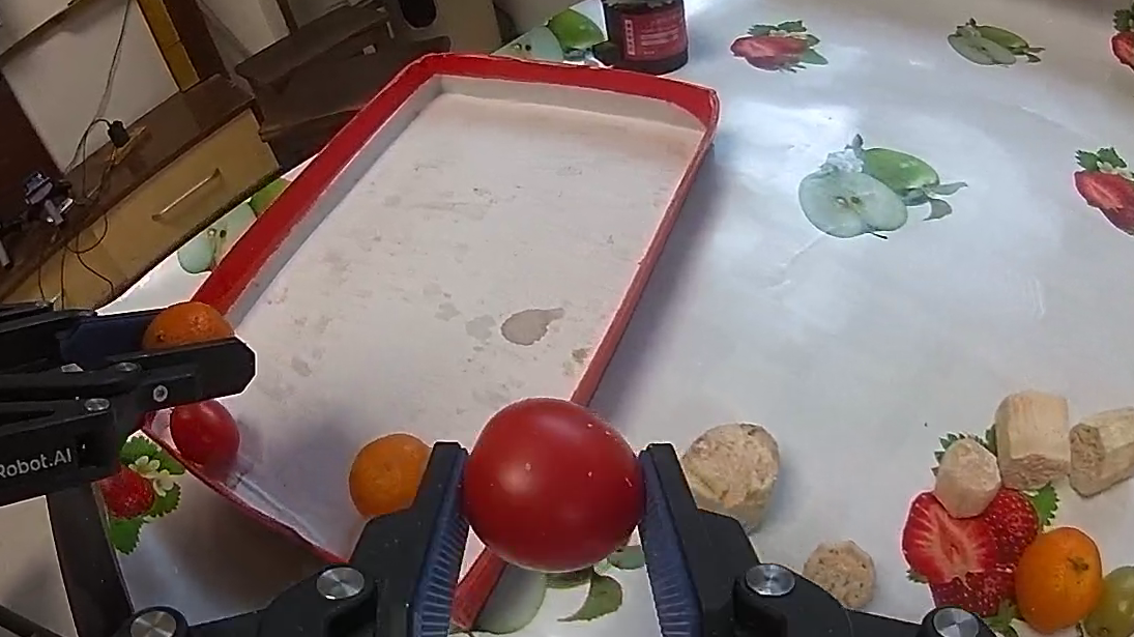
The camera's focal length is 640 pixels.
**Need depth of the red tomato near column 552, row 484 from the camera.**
10.2 cm

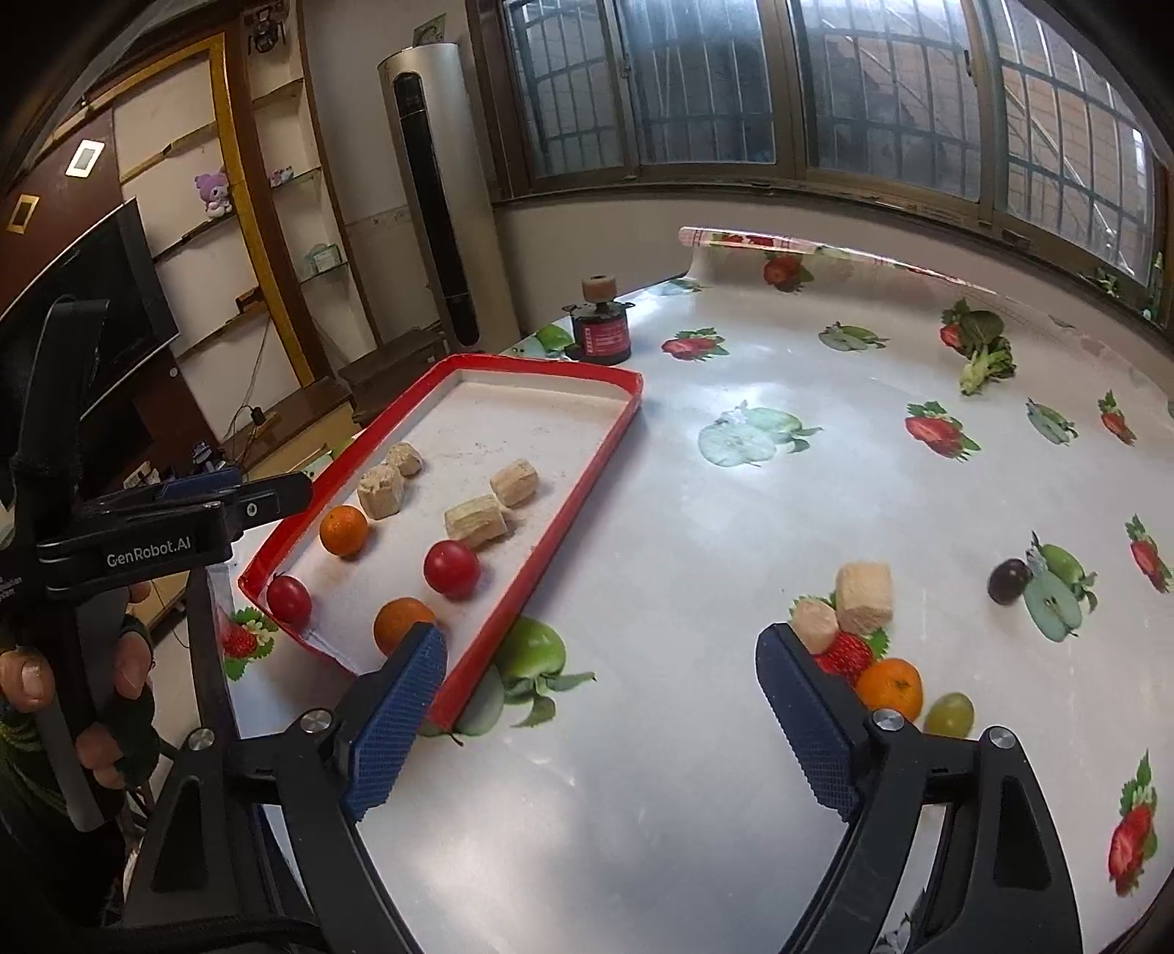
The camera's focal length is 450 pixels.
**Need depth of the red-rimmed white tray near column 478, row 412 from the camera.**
38.9 cm

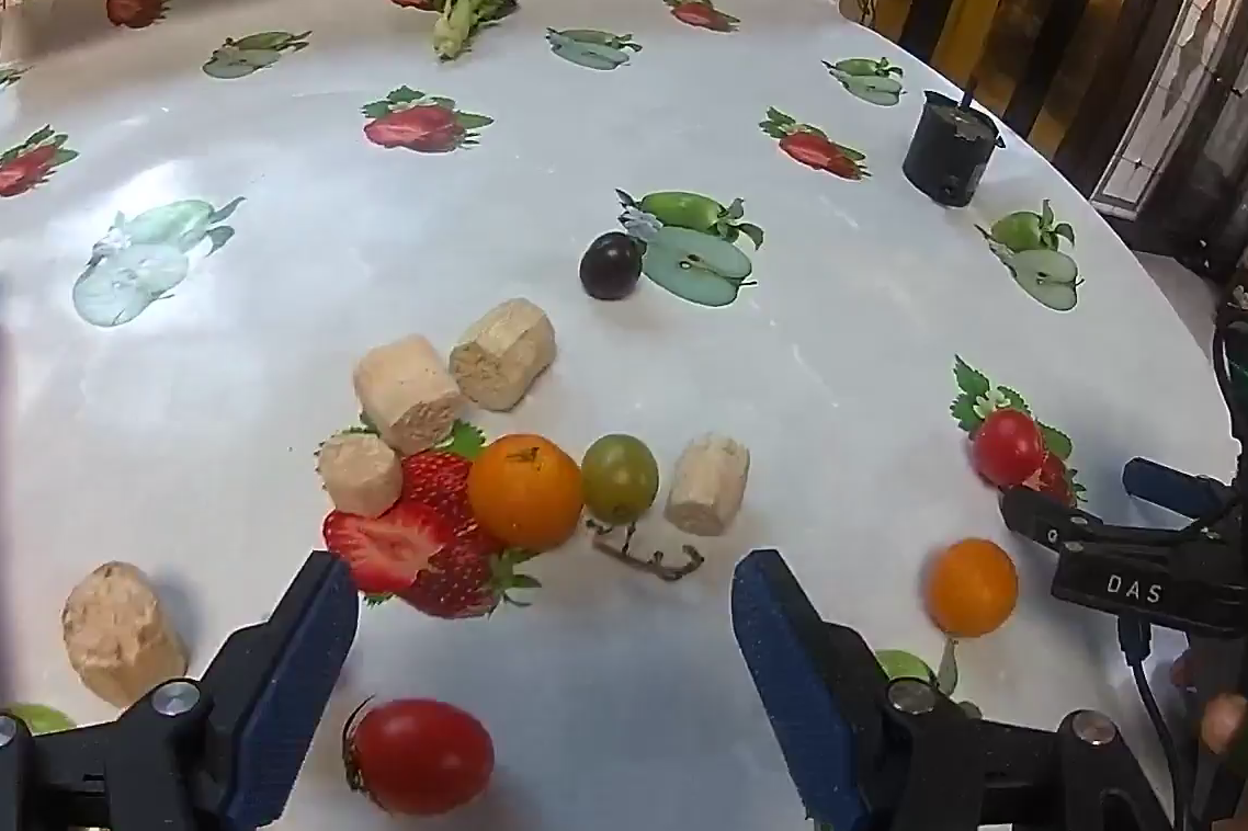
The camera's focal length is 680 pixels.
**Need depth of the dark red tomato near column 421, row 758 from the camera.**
13.3 cm

